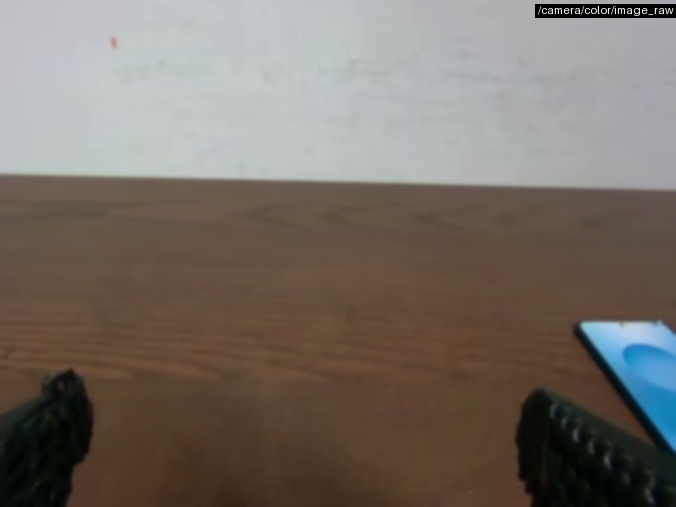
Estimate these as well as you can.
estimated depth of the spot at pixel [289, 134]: 23 inches.
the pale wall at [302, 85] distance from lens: 22 inches.
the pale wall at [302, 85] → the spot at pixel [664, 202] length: 20 inches.
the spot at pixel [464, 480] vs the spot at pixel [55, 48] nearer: The spot at pixel [464, 480].
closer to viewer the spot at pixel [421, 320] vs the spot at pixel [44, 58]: The spot at pixel [421, 320].
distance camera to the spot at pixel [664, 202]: 25 inches.
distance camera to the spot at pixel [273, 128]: 23 inches.
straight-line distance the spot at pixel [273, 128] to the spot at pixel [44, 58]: 11 inches.
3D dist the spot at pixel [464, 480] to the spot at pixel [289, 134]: 17 inches.
